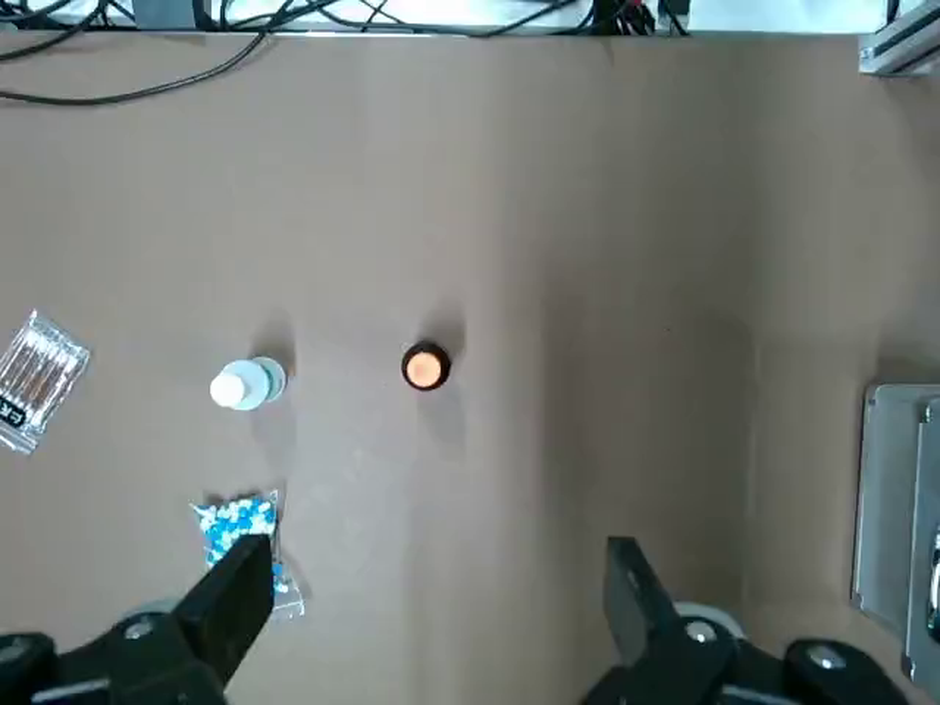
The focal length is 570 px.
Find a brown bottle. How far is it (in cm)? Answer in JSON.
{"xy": [425, 367], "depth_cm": 49.6}
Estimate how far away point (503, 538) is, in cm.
60.3
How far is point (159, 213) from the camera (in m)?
0.576
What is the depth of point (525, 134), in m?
0.584
